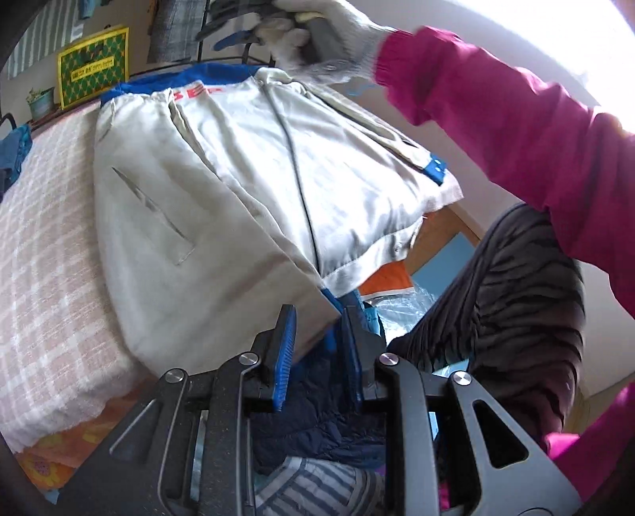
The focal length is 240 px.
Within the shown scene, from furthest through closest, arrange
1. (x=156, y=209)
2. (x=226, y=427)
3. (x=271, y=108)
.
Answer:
(x=271, y=108)
(x=156, y=209)
(x=226, y=427)

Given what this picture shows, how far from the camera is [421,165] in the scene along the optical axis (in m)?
0.400

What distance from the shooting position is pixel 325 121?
0.380 meters

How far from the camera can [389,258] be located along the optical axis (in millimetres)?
320

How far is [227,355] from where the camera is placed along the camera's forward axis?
13.0cm

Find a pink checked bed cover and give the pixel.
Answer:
(44,253)

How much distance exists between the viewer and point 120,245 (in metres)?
0.148

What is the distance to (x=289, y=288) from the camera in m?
0.163

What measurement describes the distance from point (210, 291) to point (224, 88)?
0.467 meters

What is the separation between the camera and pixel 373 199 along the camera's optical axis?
0.295 metres

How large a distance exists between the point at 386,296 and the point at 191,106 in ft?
1.961

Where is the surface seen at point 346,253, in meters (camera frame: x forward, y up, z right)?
(0.254, -0.001, 0.030)

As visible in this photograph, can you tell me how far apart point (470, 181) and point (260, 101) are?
3.061 feet

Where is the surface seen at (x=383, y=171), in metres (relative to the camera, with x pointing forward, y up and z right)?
(0.342, 0.120, 0.097)

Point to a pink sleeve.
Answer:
(516, 130)

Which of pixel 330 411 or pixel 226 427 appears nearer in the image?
pixel 226 427

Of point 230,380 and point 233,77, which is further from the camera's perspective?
point 233,77

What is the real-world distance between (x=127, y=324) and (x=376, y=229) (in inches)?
10.33

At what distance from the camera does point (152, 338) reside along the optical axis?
0.124 m
